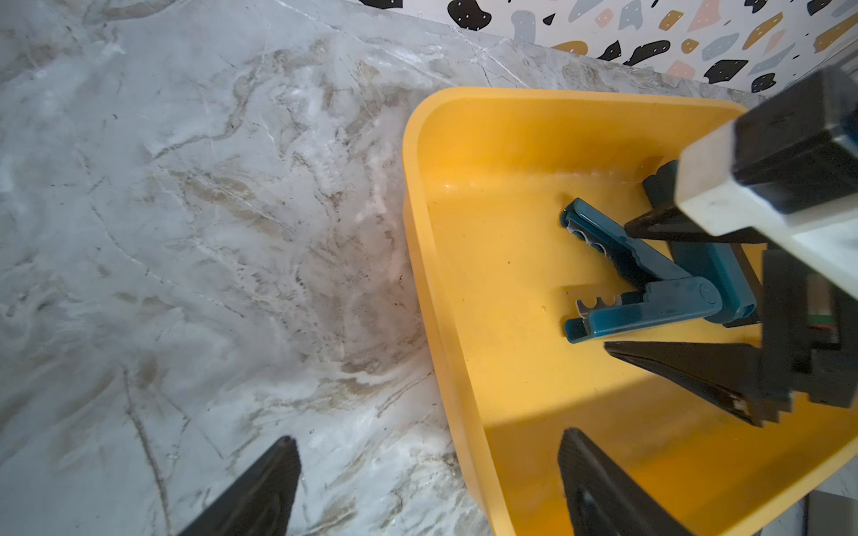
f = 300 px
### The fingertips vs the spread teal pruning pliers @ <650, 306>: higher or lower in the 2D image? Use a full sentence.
The fingertips are lower in the 2D image.

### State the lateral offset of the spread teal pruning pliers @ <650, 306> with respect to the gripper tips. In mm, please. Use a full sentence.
The left/right gap between the gripper fingers and the spread teal pruning pliers @ <650, 306> measures 151 millimeters right.

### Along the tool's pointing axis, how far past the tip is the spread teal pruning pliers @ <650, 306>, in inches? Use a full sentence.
The gripper's remaining advance to be level with the spread teal pruning pliers @ <650, 306> is 4.2 inches.

